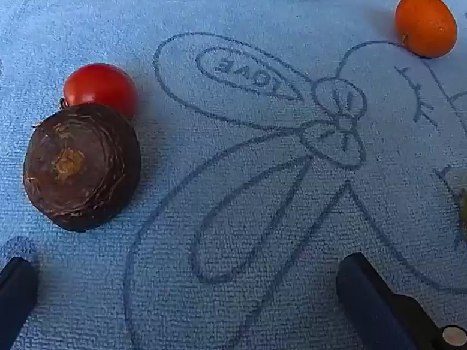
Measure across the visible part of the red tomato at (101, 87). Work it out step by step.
Real size ≈ 2.8 cm
Opposite edges: (66, 80), (137, 95)
Size in pixels = √((137 − 66)² + (95 − 80)²) = 73 px
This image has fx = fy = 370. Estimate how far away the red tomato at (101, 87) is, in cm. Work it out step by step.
Depth = focal length × real size ÷ size in pixels = 370 × 2.8 ÷ 73 = 14.2 cm
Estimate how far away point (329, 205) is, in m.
0.124
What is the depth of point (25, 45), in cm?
19.0
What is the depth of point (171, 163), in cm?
13.6
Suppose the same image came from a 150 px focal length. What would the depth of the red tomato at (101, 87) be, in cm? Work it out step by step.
Depth = focal length × real size ÷ size in pixels = 150 × 2.8 ÷ 73 = 5.8 cm
